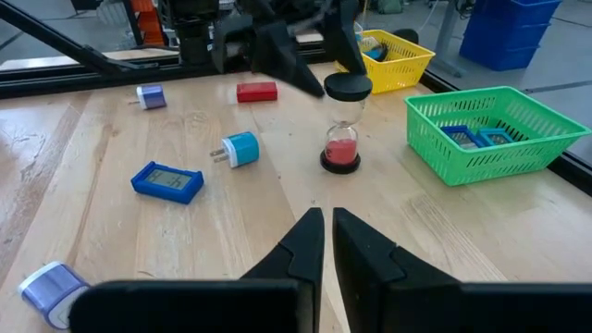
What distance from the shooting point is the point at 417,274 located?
0.060 metres

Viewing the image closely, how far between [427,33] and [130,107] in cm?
343.6

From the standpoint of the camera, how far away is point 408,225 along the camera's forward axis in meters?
0.277

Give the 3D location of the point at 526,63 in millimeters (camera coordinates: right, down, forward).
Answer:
(2071, -949, 2681)

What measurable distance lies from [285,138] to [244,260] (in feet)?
0.597

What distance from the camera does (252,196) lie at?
304 millimetres

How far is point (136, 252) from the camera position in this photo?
0.252 meters

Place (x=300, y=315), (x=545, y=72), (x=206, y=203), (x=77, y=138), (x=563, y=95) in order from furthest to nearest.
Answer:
(x=545, y=72) > (x=563, y=95) > (x=77, y=138) > (x=206, y=203) > (x=300, y=315)

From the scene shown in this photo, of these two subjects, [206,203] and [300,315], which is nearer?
[300,315]

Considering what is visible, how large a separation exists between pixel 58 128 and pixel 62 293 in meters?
0.295

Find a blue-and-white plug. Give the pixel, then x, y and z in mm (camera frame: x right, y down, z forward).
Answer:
(239, 149), at (-63, -21, 325)

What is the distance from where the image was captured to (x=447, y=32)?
274.9 centimetres

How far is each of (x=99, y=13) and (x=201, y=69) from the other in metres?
2.293

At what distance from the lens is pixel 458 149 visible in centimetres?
27.9

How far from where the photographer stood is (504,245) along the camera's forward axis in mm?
260

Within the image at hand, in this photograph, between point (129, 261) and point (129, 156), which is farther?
point (129, 156)

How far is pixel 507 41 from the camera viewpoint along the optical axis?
2471mm

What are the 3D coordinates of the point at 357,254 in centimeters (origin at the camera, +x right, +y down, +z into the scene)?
(1.5, 2.1, 7.5)
